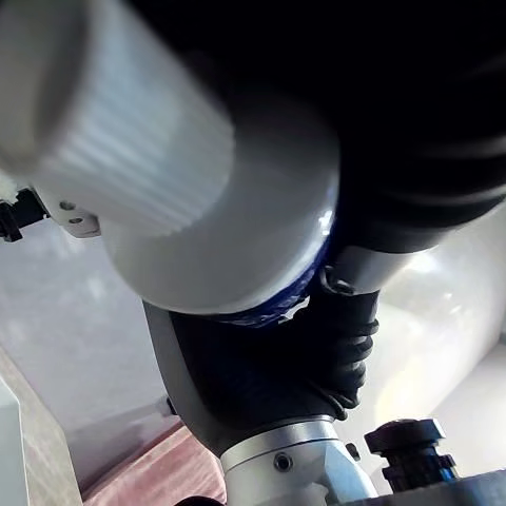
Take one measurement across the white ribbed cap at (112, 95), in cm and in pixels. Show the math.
Actual size ≈ 3.1 cm
Opposite edges: (64, 197), (146, 27)
Apparent size = √((146 - 64)² + (197 - 27)²) = 189 px
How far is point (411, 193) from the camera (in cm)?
6.2
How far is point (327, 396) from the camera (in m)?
0.10
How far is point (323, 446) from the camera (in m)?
0.09
